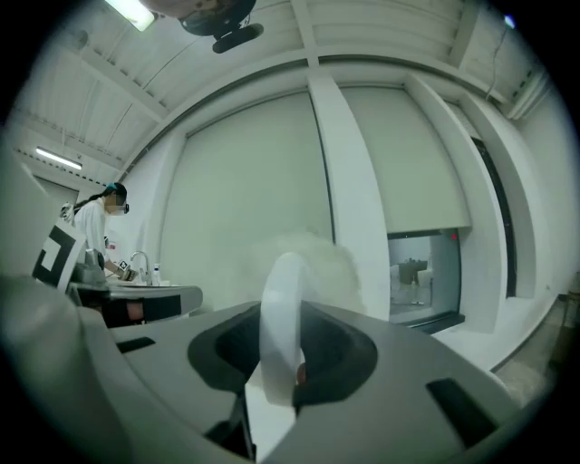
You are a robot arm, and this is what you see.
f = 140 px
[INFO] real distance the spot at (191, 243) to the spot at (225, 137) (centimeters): 111
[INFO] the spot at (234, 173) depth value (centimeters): 104
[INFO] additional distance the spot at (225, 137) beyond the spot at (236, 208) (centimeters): 19
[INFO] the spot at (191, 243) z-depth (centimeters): 103
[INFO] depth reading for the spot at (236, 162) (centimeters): 106
